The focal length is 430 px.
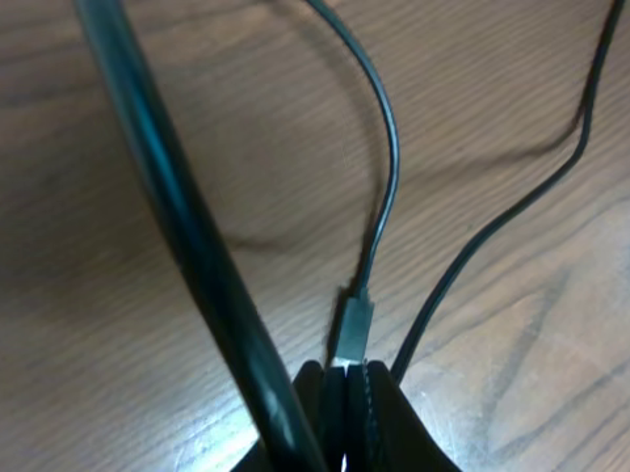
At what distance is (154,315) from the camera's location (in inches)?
6.99

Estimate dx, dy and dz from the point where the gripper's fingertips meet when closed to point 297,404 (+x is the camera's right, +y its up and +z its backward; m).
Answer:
(-0.008, 0.012, 0.041)

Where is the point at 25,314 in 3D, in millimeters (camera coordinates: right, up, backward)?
(-109, -30, -168)

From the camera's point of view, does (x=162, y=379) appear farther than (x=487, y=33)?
No

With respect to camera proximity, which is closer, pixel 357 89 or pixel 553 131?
pixel 357 89

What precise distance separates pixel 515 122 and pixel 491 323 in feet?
0.36

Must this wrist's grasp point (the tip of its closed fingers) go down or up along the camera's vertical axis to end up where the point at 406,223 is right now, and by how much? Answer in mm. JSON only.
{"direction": "up", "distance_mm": 40}

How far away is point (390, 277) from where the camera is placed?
0.20 metres

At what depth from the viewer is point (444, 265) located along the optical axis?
0.680 ft

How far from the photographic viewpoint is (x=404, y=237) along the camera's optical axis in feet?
0.67

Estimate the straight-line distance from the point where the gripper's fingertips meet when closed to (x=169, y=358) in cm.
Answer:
10.5

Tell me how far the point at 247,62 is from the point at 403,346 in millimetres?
150

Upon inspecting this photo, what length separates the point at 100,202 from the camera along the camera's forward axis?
17.7 cm

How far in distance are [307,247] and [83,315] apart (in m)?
0.09

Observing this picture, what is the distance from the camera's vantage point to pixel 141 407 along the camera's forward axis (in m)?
0.17

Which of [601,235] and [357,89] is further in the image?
[601,235]

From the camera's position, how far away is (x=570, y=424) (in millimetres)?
214

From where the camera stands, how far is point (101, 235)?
17.6 centimetres

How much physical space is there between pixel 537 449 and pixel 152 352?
19.2 centimetres

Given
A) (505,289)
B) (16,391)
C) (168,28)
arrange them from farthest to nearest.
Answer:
(505,289)
(168,28)
(16,391)

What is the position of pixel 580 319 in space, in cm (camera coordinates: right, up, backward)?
(14.5, -4.5, -22.2)

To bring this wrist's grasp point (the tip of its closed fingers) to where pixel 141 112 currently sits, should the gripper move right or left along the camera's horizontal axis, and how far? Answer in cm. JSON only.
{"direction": "left", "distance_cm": 2.6}

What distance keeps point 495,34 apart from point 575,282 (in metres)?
0.14

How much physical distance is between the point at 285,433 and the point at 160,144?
0.124 feet

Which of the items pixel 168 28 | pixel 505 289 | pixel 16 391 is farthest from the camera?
pixel 505 289

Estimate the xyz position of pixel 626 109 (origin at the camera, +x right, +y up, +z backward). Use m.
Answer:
(0.188, 0.077, -0.243)

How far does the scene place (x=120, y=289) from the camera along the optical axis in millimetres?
176
